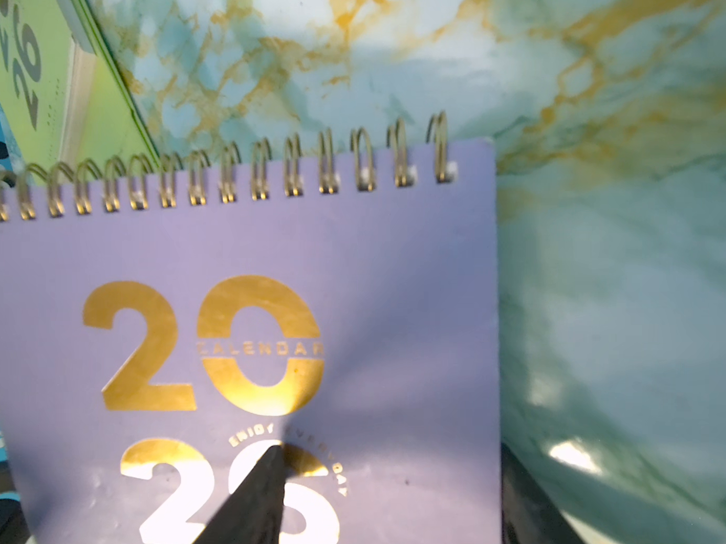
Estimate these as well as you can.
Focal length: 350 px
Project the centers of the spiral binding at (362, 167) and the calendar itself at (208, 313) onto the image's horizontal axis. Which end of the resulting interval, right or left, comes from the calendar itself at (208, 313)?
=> left
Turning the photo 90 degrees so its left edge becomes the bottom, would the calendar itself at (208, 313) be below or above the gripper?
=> below
